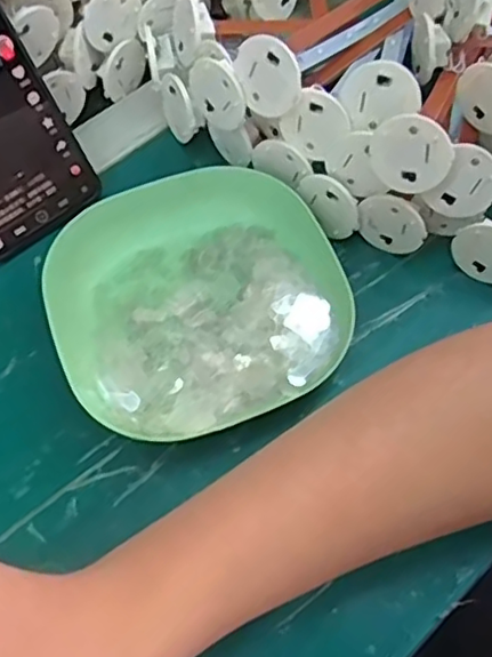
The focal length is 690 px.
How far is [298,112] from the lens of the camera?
14.06 inches

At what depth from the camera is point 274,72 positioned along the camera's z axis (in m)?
0.34

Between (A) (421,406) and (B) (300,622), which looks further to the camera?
(B) (300,622)

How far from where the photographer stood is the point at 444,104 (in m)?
0.41

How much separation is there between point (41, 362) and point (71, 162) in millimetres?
113

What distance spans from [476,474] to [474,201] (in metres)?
0.16

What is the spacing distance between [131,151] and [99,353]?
143 millimetres

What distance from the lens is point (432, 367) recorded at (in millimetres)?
266

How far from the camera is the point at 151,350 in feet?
1.17

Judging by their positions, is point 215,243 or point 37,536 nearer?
point 37,536

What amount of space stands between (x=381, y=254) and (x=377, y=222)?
21 mm

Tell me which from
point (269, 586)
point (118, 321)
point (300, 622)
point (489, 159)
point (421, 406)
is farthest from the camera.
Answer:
point (118, 321)

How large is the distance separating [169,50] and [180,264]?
0.13m

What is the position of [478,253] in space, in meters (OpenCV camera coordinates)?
(0.123, -0.040, 0.361)

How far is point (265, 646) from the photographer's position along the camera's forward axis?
0.972 ft

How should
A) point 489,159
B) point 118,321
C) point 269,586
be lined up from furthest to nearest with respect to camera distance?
point 118,321 → point 489,159 → point 269,586

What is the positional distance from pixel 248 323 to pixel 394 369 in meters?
0.10

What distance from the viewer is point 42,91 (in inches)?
14.32

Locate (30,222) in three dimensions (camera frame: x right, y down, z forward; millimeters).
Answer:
(-118, -58, 385)

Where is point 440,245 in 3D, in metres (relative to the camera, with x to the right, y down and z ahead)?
(0.110, -0.047, 0.389)

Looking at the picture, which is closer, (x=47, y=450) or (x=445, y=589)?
(x=445, y=589)

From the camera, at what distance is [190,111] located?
0.40m

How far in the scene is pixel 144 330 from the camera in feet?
1.19
